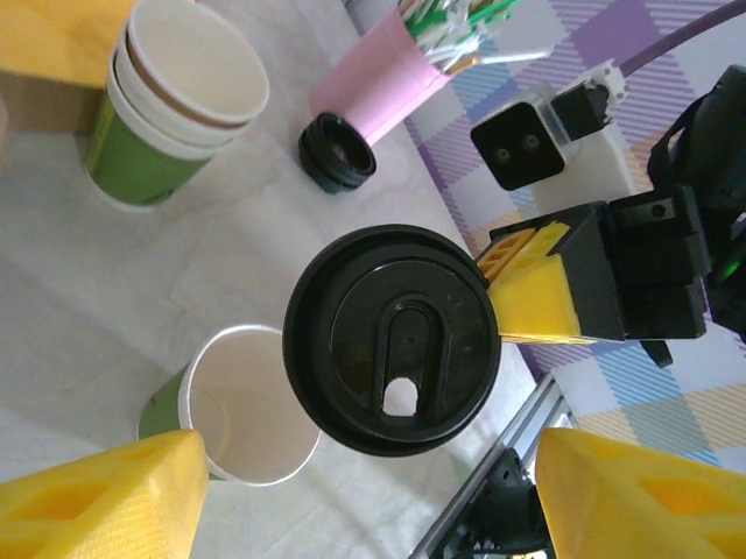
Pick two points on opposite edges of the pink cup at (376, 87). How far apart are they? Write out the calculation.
Actual span ≈ 9.8 cm
Edge pixels: (348, 53), (402, 119)
Span in the image = √((402 - 348)² + (119 - 53)²) = 85 px
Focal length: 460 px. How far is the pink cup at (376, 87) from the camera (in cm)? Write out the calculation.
Distance = focal length × actual span / span in the image = 460 × 9.8 / 85 = 53.0 cm
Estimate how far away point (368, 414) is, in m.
0.159
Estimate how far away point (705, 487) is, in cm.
6.7
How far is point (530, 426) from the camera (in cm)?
64.7
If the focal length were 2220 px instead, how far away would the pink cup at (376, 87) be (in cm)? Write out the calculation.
Distance = focal length × actual span / span in the image = 2220 × 9.8 / 85 = 256.0 cm
